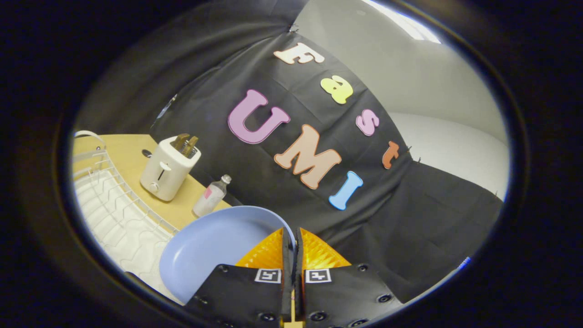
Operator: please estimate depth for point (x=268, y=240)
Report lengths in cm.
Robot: ~11.1 centimetres.
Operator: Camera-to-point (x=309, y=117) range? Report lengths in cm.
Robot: ~84.8 centimetres.
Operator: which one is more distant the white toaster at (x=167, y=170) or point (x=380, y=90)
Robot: Point (x=380, y=90).
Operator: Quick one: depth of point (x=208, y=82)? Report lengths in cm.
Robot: ~64.1 centimetres.
